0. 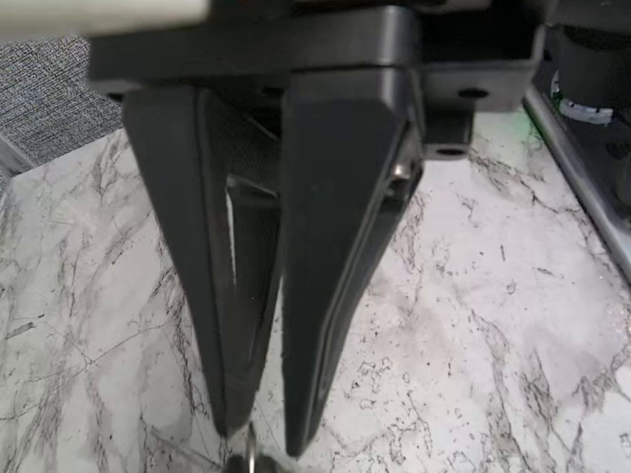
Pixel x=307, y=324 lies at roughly 0.093 m from the camera.
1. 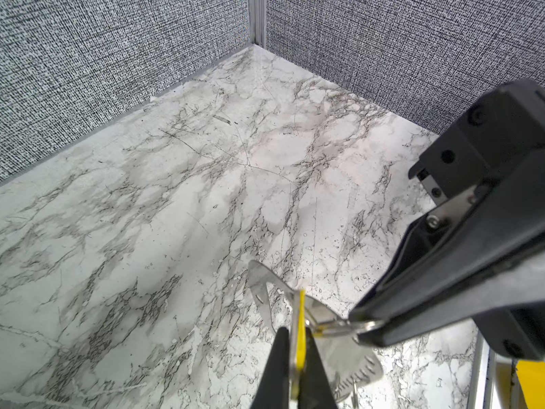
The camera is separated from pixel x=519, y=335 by 0.090 m.
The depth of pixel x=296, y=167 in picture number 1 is 0.438 m.
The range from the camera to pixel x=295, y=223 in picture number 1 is 0.374 m.
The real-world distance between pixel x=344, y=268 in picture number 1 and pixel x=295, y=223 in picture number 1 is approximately 0.100 m.
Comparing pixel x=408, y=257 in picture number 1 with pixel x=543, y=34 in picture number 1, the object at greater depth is pixel x=543, y=34 in picture number 1.
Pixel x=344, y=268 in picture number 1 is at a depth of 0.337 m.
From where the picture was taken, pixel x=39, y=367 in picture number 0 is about 0.427 m away.
